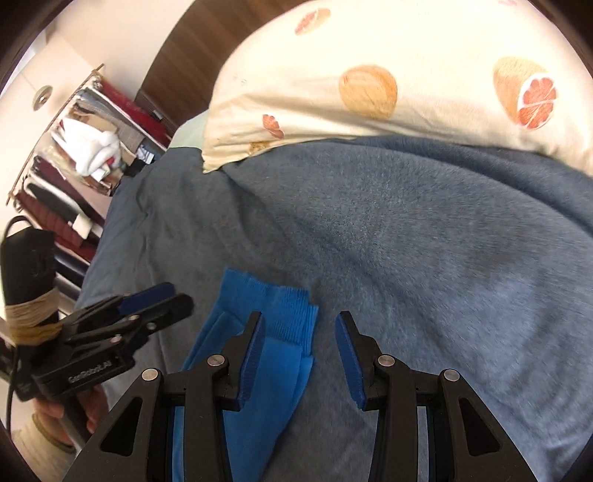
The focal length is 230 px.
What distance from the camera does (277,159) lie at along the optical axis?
0.702 ft

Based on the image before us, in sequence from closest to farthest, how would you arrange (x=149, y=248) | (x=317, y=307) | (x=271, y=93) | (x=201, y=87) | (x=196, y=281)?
(x=317, y=307), (x=271, y=93), (x=196, y=281), (x=149, y=248), (x=201, y=87)

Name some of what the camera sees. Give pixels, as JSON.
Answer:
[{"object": "pants", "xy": [267, 356]}, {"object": "fruit-print pillow", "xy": [426, 74]}]

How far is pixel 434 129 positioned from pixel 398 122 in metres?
0.03

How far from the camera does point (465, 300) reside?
76 millimetres

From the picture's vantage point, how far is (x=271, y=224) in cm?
18.6

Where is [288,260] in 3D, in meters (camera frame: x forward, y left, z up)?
(0.165, 0.009, -0.005)

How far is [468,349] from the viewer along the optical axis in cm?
7.4

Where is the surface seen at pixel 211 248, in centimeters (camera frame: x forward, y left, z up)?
(24.9, 10.2, 0.6)

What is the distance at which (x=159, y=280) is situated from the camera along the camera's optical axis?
0.958 feet

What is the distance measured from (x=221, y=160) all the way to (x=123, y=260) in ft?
1.34

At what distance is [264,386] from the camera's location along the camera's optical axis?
0.13 m

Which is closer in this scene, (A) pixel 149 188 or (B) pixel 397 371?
(B) pixel 397 371

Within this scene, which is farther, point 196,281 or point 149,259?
point 149,259

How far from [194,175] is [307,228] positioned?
0.937ft

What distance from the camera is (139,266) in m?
0.37

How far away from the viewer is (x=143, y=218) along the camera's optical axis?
489mm

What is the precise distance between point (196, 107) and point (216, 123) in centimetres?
76.8
